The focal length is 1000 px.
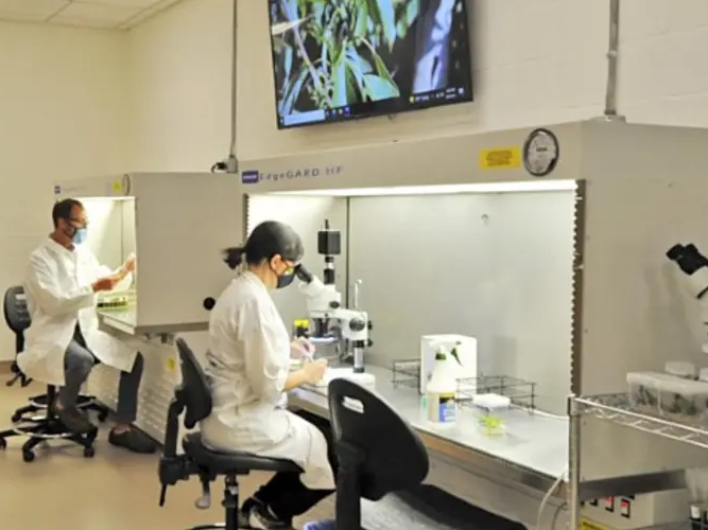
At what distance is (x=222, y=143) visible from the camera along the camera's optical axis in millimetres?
5143

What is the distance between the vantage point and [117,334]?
4.72 metres

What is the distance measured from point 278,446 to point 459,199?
3.08 feet

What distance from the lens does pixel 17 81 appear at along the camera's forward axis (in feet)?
20.2

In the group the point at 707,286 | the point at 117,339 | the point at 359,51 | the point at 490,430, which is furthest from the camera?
the point at 117,339

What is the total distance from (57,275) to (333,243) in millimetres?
1525

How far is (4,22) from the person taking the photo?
20.0 ft

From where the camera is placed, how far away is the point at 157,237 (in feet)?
13.7

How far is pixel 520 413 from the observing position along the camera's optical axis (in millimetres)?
2803

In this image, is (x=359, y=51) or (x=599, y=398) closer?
(x=599, y=398)

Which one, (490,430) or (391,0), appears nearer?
(490,430)

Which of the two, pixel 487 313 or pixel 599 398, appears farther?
pixel 487 313

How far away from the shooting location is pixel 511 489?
8.65 feet

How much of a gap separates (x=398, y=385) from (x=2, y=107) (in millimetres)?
4033

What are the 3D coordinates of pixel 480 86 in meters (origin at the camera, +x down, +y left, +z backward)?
(-0.60, -0.41, -3.48)

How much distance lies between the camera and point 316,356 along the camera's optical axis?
3467 mm

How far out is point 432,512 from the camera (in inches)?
101

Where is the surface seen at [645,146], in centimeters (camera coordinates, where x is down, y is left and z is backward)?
(-24, -57, -212)

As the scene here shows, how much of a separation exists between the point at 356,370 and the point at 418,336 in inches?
9.4

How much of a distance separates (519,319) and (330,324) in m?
0.71

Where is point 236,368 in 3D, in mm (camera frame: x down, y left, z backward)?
(307, 352, -2941)

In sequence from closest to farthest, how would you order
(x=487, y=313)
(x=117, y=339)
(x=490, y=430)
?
1. (x=490, y=430)
2. (x=487, y=313)
3. (x=117, y=339)

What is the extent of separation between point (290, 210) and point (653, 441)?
179 cm
